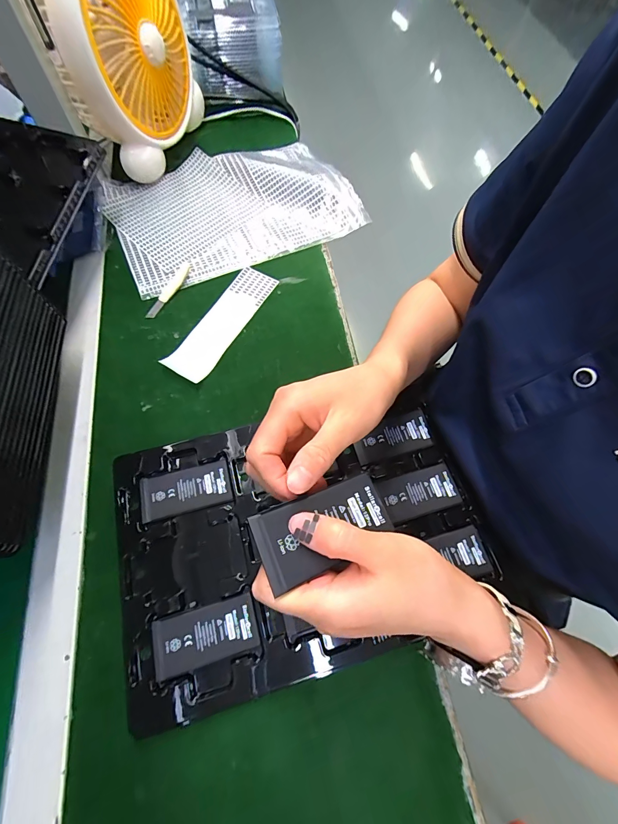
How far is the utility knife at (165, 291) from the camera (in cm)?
44.5
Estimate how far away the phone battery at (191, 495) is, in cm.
34.0
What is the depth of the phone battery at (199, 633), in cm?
29.2
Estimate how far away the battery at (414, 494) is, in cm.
34.6
